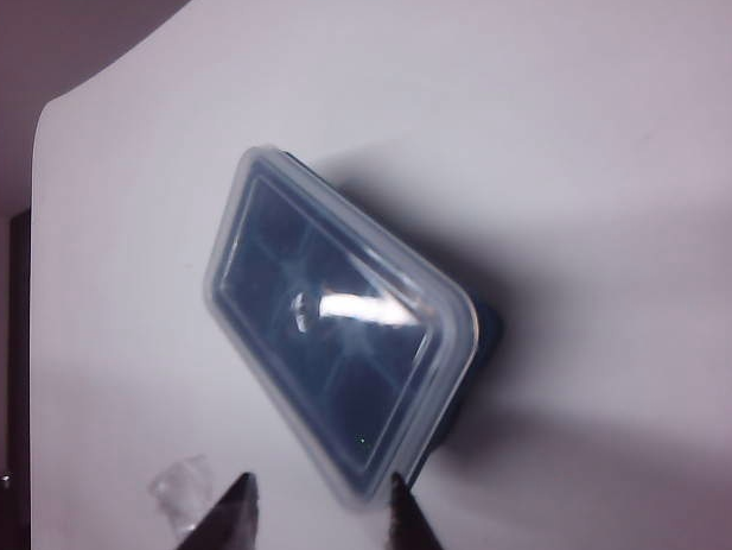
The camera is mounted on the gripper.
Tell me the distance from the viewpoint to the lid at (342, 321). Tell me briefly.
It's roughly 16.6 centimetres from the lens.
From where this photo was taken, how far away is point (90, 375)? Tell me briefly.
It's roughly 41.0 centimetres from the lens.
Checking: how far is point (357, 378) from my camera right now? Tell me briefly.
Estimated at 16.1 centimetres.
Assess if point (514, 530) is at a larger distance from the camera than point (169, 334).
Nope.
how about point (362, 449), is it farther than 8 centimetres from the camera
Yep.
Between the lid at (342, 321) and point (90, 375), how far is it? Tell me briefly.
32.1 centimetres or so.
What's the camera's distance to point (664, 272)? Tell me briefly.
It's about 13.8 centimetres away.
